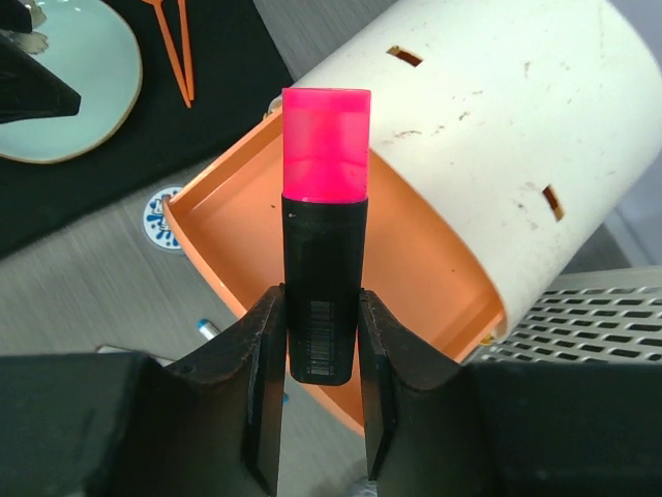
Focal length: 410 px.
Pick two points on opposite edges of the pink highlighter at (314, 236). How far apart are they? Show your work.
Real span ≈ 2.5 cm
Opposite edges: (283, 236), (364, 236)
Apparent span = 364 - 283 = 81 px
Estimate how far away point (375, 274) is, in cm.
26.8
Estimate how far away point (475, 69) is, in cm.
21.5
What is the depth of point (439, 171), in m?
0.20
